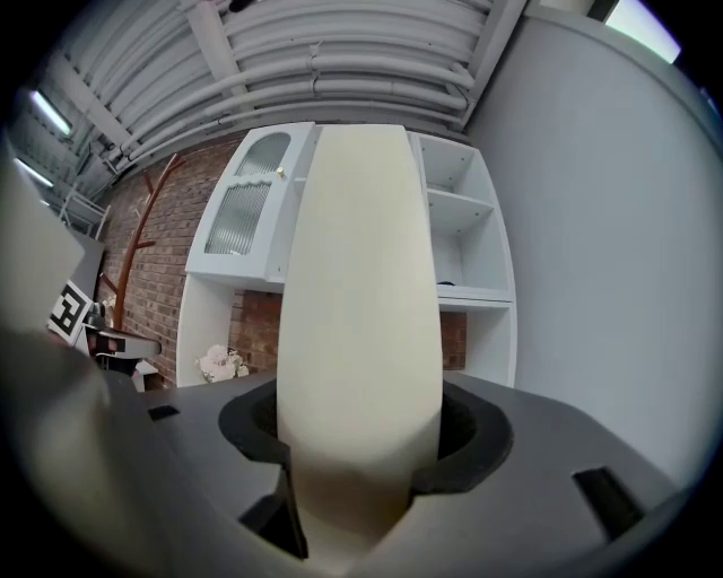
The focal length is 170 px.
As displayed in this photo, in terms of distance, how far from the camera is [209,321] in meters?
0.47

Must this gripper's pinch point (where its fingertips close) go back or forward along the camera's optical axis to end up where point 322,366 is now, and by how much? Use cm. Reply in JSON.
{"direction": "back", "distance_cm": 4.2}

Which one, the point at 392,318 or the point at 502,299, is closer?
the point at 392,318

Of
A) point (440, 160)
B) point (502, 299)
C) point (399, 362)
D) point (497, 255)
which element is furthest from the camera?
point (440, 160)

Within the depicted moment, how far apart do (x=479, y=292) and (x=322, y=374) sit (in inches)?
18.65

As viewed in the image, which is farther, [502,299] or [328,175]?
[502,299]

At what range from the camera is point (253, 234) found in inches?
15.80

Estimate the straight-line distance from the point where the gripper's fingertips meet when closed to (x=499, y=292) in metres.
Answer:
0.50

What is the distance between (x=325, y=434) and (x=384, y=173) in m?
0.14

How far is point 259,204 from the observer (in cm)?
42.1

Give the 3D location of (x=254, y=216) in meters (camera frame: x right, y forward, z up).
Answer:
(-0.306, 0.414, 0.196)

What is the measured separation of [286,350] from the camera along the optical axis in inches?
2.65

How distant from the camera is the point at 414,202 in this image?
8.5 centimetres

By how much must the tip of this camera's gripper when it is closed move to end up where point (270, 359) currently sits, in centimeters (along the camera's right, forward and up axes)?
(-38.3, 52.5, -25.8)

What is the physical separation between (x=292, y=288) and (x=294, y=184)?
525 mm

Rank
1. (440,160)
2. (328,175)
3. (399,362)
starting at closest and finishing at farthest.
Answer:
(399,362), (328,175), (440,160)

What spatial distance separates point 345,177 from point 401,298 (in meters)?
0.08

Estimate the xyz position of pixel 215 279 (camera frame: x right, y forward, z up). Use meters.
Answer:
(-0.477, 0.447, 0.020)

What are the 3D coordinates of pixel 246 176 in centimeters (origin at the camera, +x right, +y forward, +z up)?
(-37.9, 43.4, 35.4)

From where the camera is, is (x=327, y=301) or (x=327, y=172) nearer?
(x=327, y=301)

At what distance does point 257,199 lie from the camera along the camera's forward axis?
0.43 m

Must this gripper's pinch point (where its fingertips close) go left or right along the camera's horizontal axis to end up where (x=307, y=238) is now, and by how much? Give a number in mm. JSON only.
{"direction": "left", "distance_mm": 20}

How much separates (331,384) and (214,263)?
1.692ft

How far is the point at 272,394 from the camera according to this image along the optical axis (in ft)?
0.22

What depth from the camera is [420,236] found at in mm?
79

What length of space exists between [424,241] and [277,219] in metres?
0.44

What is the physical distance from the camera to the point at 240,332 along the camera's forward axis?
0.64 metres
